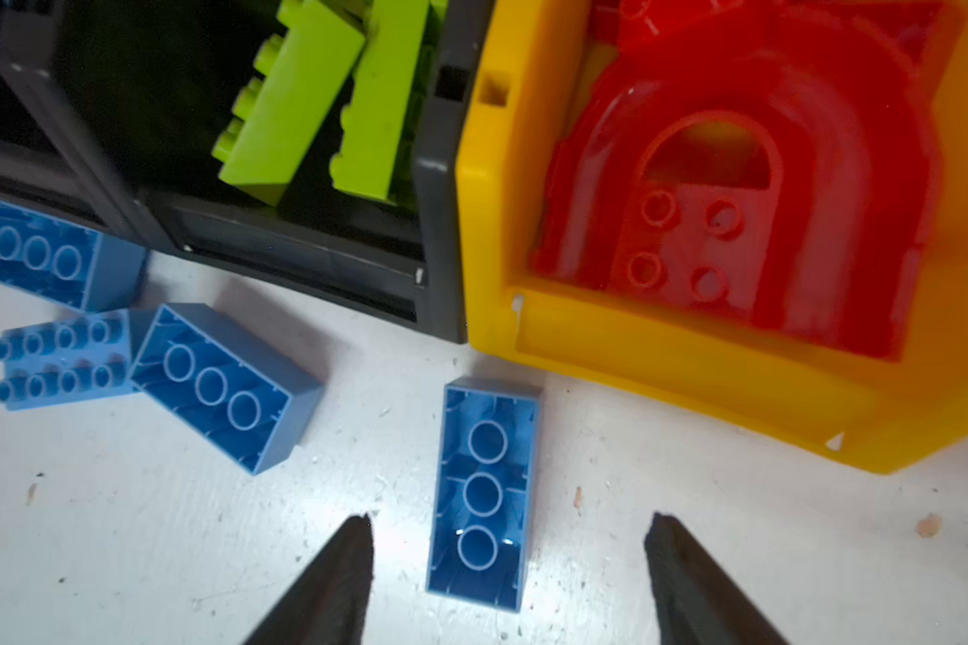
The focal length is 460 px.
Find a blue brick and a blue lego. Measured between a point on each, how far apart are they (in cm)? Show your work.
Blue brick: pixel (57, 260), depth ≈ 18.3 cm
Blue lego: pixel (215, 376), depth ≈ 17.2 cm
Offset across the image ≈ 8.2 cm
Depth offset = 18.3 - 17.2 = 1.1 cm
Distance = √(offset across the image² + depth offset²) = √(8.2² + 1.1²) = 8.3 cm
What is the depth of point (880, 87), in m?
0.104
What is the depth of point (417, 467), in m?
0.175
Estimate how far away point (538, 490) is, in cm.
16.7
